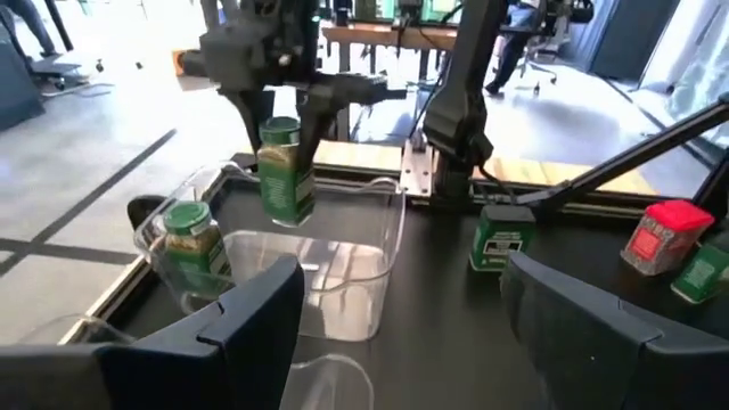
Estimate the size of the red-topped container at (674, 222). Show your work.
Actual span ≈ 10.3 cm
Edges: (637, 269), (690, 202)
Apparent span = √((690 - 637)² + (269 - 202)²) = 85 px
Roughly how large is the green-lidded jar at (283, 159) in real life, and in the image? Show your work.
Actual span ≈ 10.7 cm
Edges: (279, 118), (292, 226)
Apparent span = √((292 - 279)² + (226 - 118)²) = 109 px
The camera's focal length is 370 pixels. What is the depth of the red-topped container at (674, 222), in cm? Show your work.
Distance = focal length × actual span / apparent span = 370 × 10.3 / 85 = 44.8 cm
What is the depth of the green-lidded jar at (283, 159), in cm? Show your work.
Distance = focal length × actual span / apparent span = 370 × 10.7 / 109 = 36.3 cm
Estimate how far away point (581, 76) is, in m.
3.760
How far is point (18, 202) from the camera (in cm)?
191.6
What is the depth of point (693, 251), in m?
0.492
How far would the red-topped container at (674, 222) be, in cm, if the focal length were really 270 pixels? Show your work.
Distance = focal length × actual span / apparent span = 270 × 10.3 / 85 = 32.7 cm
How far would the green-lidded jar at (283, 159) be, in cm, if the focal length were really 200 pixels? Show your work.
Distance = focal length × actual span / apparent span = 200 × 10.7 / 109 = 19.6 cm
